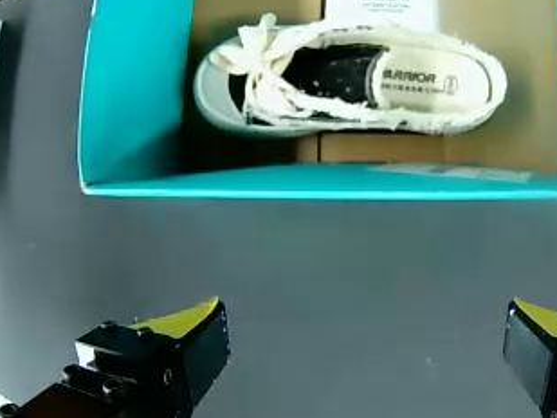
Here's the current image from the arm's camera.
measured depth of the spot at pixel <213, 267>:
38.2 centimeters
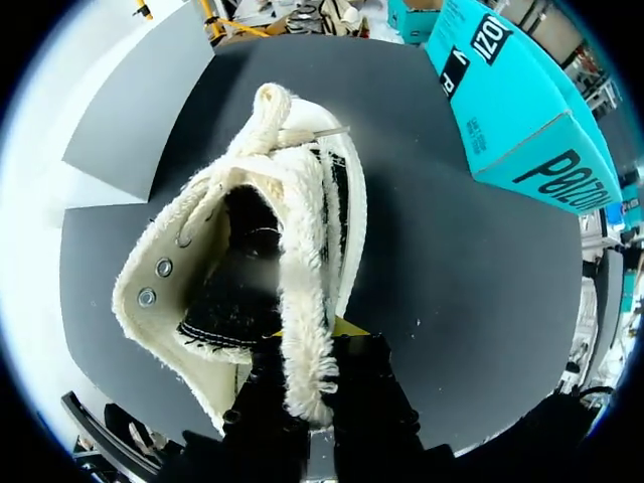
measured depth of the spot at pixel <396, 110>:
21.1 centimeters
